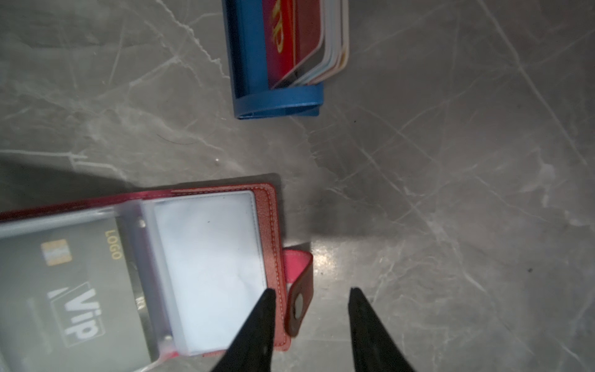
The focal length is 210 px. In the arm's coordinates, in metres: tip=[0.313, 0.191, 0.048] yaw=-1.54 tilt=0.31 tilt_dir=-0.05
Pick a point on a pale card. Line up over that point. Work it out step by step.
Pale card: pixel (209, 267)
Where the gripper would land: (304, 262)
Error right in the image ~ -0.058 m
Error up in the image ~ -0.002 m
Image right, in the arm's axes = (cos(yaw), sin(yaw)) = (cos(-1.54), sin(-1.54)) = (0.031, -1.000)
Image up, in the arm's axes = (-sin(yaw), cos(yaw)) = (1.000, 0.031)
Move = error right * image right + error up * image up = -0.058 * (0.031, -1.000) + (-0.002) * (1.000, 0.031) = (-0.004, 0.058) m
New position = tip + move = (0.313, 0.191) + (-0.004, 0.058) = (0.309, 0.249) m
Length of the move = sqrt((-0.004)**2 + 0.058**2) = 0.058 m
Lined up already (within 0.02 m)? 0.058 >= 0.02, so no
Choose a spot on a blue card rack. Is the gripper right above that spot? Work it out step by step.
Blue card rack: pixel (247, 64)
Where the gripper would land: (304, 262)
Error right in the image ~ -0.027 m
Error up in the image ~ 0.100 m
Image right, in the arm's axes = (cos(yaw), sin(yaw)) = (cos(-1.54), sin(-1.54)) = (0.031, -1.000)
Image up, in the arm's axes = (-sin(yaw), cos(yaw)) = (1.000, 0.031)
Move = error right * image right + error up * image up = -0.027 * (0.031, -1.000) + 0.100 * (1.000, 0.031) = (0.099, 0.030) m
New position = tip + move = (0.313, 0.191) + (0.099, 0.030) = (0.412, 0.221) m
Length of the move = sqrt(0.099**2 + 0.030**2) = 0.103 m
Lined up (within 0.02 m)? 0.103 >= 0.02, so no
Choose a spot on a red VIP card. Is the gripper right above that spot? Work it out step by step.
Red VIP card: pixel (290, 36)
Where the gripper would land: (304, 262)
Error right in the image ~ -0.006 m
Error up in the image ~ 0.099 m
Image right, in the arm's axes = (cos(yaw), sin(yaw)) = (cos(-1.54), sin(-1.54)) = (0.031, -1.000)
Image up, in the arm's axes = (-sin(yaw), cos(yaw)) = (1.000, 0.031)
Move = error right * image right + error up * image up = -0.006 * (0.031, -1.000) + 0.099 * (1.000, 0.031) = (0.099, 0.009) m
New position = tip + move = (0.313, 0.191) + (0.099, 0.009) = (0.412, 0.200) m
Length of the move = sqrt(0.099**2 + 0.009**2) = 0.099 m
Lined up (within 0.02 m)? 0.099 >= 0.02, so no
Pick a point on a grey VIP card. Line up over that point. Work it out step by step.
Grey VIP card: pixel (64, 290)
Where the gripper would land: (304, 262)
Error right in the image ~ -0.116 m
Error up in the image ~ 0.002 m
Image right, in the arm's axes = (cos(yaw), sin(yaw)) = (cos(-1.54), sin(-1.54)) = (0.031, -1.000)
Image up, in the arm's axes = (-sin(yaw), cos(yaw)) = (1.000, 0.031)
Move = error right * image right + error up * image up = -0.116 * (0.031, -1.000) + 0.002 * (1.000, 0.031) = (-0.002, 0.116) m
New position = tip + move = (0.313, 0.191) + (-0.002, 0.116) = (0.311, 0.307) m
Length of the move = sqrt((-0.002)**2 + 0.116**2) = 0.116 m
Lined up already (within 0.02 m)? 0.116 >= 0.02, so no
